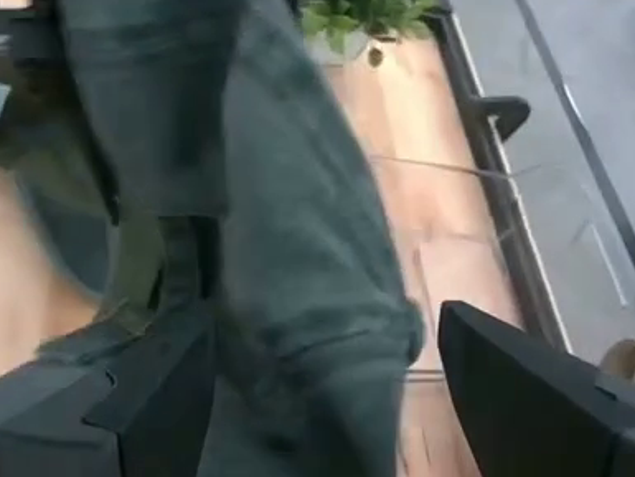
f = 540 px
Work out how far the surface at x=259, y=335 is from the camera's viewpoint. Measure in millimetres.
The z-distance from the camera to the surface at x=259, y=335 is 115 mm.
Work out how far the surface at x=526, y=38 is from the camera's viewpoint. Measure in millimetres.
The z-distance from the camera to the surface at x=526, y=38 is 2489 mm.
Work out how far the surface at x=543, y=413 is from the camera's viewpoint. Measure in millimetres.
The z-distance from the camera to the surface at x=543, y=413 is 74 mm.
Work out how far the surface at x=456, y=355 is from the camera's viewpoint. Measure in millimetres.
The z-distance from the camera to the surface at x=456, y=355 is 99 mm.
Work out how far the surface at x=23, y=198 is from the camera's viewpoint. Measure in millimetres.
The z-distance from the camera to the surface at x=23, y=198 is 364 mm.
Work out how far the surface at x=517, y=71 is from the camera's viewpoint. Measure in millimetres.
The z-distance from the camera to the surface at x=517, y=71 is 2320 mm.
